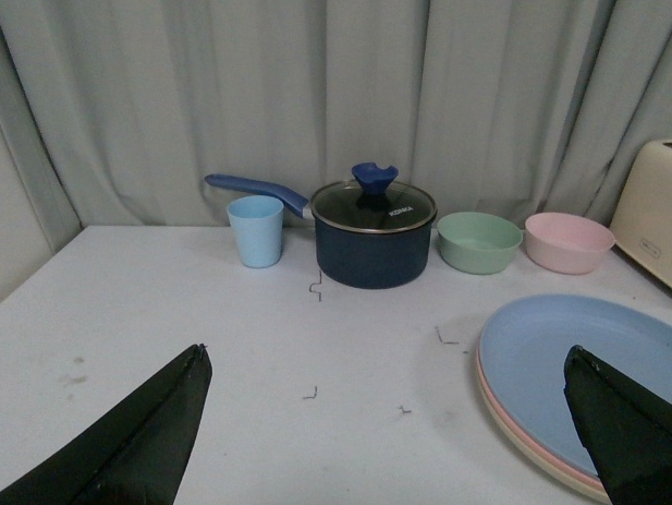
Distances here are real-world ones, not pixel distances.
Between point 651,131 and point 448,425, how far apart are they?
518 mm

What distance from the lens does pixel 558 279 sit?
59.2 centimetres

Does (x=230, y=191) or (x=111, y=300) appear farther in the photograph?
(x=230, y=191)

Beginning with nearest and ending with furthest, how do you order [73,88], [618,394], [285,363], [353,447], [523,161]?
[618,394]
[353,447]
[285,363]
[73,88]
[523,161]

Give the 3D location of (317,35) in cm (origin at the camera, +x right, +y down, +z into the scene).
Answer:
(-2.3, -27.4, 55.0)

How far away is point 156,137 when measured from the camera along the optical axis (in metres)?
0.61

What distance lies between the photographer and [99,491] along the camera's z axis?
62mm

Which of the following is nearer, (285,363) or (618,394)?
(618,394)

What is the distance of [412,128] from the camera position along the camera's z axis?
61.0 cm

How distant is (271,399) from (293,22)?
44.3cm

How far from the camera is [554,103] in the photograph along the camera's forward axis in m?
0.58

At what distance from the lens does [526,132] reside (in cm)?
62.0

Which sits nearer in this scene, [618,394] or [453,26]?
[618,394]

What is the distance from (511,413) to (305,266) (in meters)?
0.34

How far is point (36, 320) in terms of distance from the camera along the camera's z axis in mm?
520

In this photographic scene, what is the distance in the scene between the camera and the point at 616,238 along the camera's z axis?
64.8cm

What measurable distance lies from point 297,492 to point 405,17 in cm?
52.3

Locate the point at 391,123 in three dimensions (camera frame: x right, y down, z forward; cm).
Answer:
(7.7, -17.8, 60.4)

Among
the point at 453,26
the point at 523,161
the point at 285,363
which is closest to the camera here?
the point at 285,363

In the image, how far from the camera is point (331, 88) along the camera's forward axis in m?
0.58

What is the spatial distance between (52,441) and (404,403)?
1.034 feet

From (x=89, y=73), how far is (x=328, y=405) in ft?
1.71

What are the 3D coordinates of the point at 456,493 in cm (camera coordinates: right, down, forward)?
(9.4, 18.7, 33.2)
